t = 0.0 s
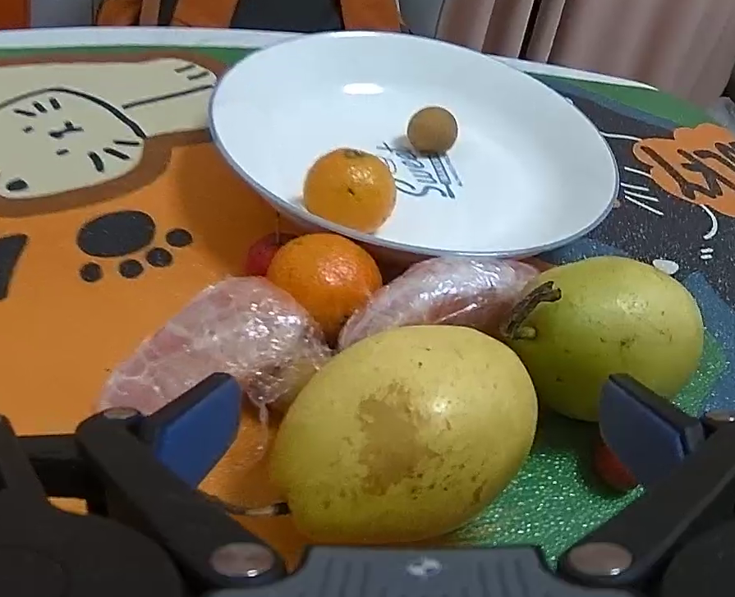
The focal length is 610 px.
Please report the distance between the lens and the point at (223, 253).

10.3 inches.

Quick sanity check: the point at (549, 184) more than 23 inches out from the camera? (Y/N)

N.

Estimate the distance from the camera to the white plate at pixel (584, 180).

11.4 inches.

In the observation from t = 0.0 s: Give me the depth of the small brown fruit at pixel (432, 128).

12.4 inches.

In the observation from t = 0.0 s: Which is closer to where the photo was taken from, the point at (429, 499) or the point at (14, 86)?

The point at (429, 499).

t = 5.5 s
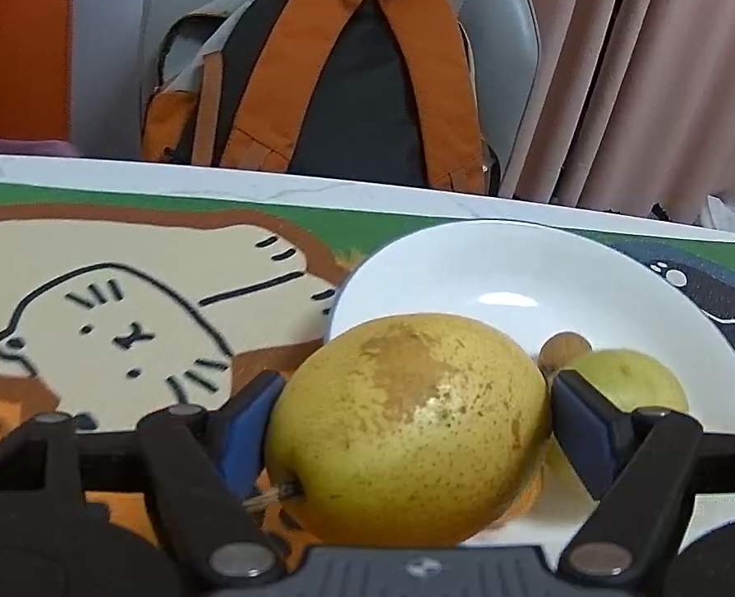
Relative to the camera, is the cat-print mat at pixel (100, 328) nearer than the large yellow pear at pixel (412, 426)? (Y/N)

N.

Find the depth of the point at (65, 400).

9.7 inches.

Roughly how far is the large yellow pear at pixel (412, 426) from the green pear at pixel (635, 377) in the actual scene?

5.6 inches.

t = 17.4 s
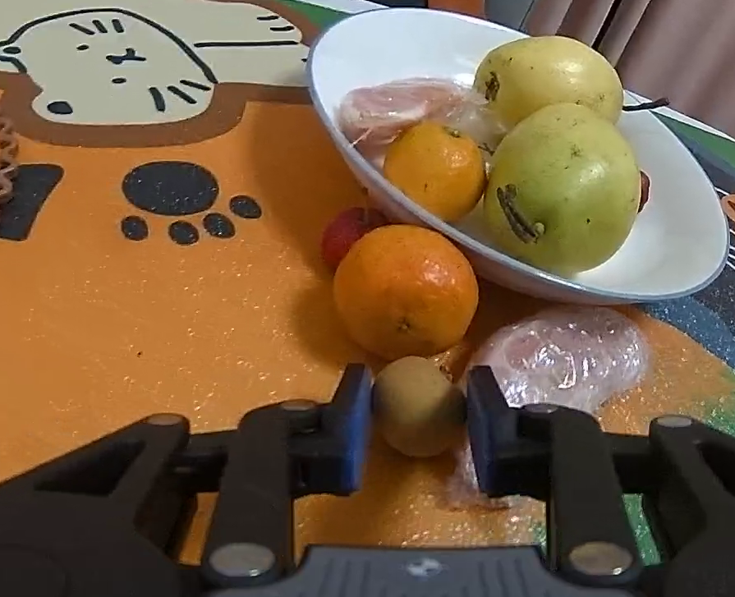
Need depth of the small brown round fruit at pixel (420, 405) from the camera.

5.8 inches.

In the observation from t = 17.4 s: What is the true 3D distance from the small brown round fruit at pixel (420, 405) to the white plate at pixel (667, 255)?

6.3 inches.

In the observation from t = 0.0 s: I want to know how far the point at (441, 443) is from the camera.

5.9 inches.

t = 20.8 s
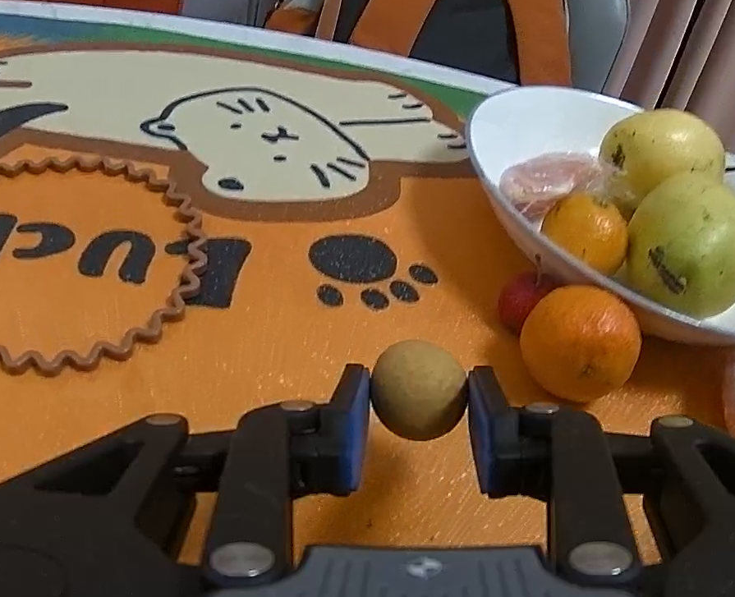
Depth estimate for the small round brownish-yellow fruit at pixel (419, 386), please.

5.7 inches.

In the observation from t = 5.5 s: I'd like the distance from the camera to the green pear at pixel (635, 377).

8.6 inches.

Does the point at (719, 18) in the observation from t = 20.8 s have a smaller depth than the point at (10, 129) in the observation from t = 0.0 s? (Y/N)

N.

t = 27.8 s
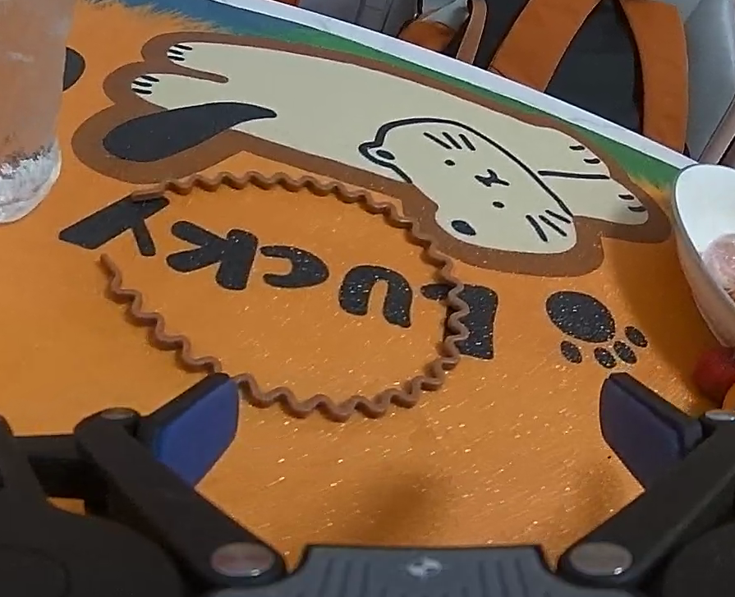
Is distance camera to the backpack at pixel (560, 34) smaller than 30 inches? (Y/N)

Y.

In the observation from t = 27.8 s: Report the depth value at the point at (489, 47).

23.9 inches.

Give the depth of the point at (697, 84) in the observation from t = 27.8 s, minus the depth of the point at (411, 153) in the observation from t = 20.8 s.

13.0 inches.

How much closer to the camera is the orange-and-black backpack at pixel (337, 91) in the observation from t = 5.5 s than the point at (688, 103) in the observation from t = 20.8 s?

33.9 inches.

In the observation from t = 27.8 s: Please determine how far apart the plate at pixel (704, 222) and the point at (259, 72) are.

11.0 inches.

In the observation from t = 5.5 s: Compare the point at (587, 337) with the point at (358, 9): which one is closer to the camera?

The point at (587, 337).

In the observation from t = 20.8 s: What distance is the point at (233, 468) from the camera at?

3.3 inches.

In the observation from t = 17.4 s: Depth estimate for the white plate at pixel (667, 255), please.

9.7 inches.

